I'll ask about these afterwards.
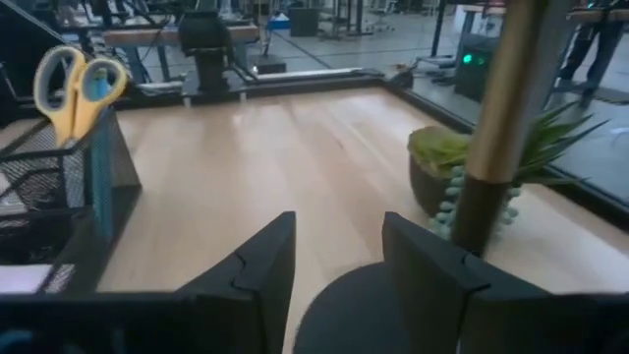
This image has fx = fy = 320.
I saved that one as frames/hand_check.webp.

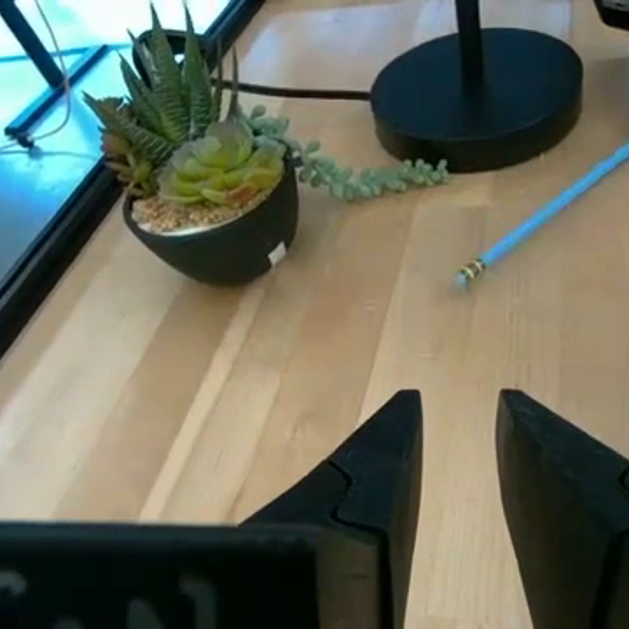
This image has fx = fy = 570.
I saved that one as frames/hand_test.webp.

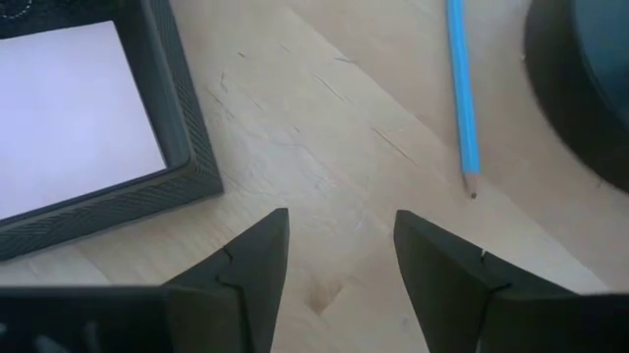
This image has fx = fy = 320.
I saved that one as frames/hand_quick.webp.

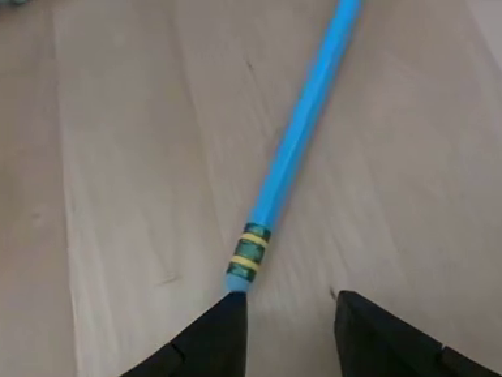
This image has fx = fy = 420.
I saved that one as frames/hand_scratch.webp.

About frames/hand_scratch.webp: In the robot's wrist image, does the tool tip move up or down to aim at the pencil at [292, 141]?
Up.
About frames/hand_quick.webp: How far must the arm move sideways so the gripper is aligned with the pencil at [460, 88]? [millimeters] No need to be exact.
Right: 61 mm.
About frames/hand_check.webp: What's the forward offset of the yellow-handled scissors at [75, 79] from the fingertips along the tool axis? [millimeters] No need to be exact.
About 217 mm.
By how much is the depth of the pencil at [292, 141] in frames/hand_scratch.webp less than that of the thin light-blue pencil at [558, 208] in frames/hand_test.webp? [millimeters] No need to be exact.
220 mm.
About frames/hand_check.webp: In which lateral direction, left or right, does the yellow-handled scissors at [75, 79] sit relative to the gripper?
Left.
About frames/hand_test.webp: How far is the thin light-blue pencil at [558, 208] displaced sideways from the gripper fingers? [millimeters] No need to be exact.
Right: 87 mm.
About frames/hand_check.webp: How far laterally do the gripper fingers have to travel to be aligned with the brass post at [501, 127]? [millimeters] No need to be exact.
Right: 47 mm.
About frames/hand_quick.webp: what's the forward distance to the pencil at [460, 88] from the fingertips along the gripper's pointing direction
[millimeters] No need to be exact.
About 68 mm.
